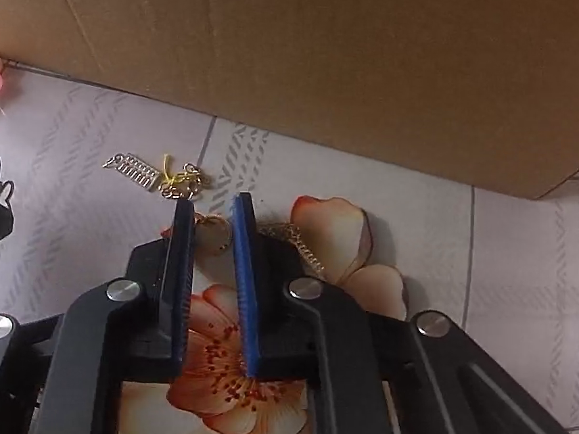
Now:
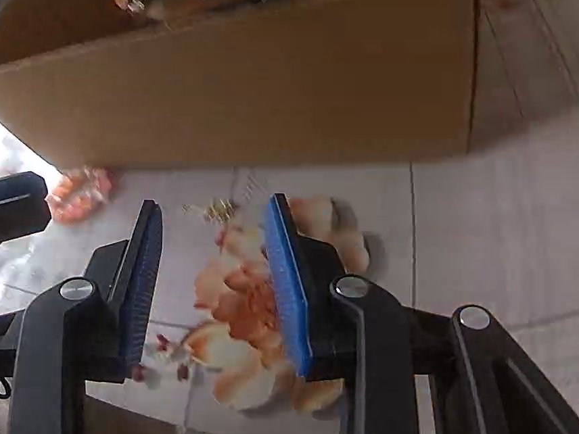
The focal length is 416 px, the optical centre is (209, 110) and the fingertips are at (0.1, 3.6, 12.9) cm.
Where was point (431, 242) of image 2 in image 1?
[487, 305]
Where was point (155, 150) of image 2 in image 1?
[88, 53]
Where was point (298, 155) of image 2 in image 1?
[315, 128]
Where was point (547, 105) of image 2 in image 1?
out of view
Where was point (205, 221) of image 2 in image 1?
[151, 189]
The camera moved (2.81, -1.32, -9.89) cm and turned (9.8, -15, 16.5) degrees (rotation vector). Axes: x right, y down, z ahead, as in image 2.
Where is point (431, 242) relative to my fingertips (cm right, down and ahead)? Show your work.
Match in image 1: (487, 305)
Lens distortion: too large to triangulate
Estimated depth ≈ 16.1 cm
Right of the camera ≈ 10.0 cm
Down from the camera ≈ 5.9 cm
From the fingertips = (right, down, depth) - fingertips = (10.0, 5.9, 16.1) - (0.1, 3.6, 12.9) = (9.9, 2.3, 3.2) cm
Would closing now pinch that exact spot? no
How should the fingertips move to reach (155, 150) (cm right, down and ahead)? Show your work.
Match in image 1: (88, 53)
Lens distortion: small
Corrected for the turn = (88, 53) rotated by (-9.8, 15, -16.5) degrees = (199, 145)
Shift in x = 199 - 155 = 44 px
Pixels from centre = 199 - 209 = -10 px
Depth = (focal length × move right - pixels from centre × move ahead) / shift = (416 × 2.81 - (-10) × (-9.89)) / 44 = (1168.96 - 98.9) / 44 = 1070.06 / 44 = 24.3 cm
Right of the camera = (x - centre x) × depth / focal length = (155 - 209) × 24.3 / 416 = -3.2 cm
Down from the camera = (y - centre y) × depth / focal length = (150 - 110) × 24.3 / 416 = 2.3 cm
From the fingertips = (right, down, depth) - fingertips = (-3.2, 2.3, 24.3) - (0.1, 3.6, 12.9) = (-3.3, -1.3, 11.4) cm
Would closing now pinch that exact spot? no
